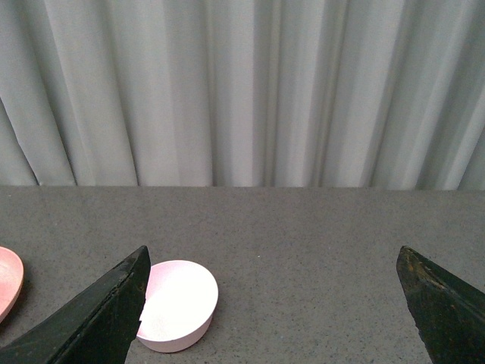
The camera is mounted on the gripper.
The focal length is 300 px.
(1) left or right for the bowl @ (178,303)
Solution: left
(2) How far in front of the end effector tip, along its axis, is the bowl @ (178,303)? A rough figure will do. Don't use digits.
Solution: twenty-one centimetres
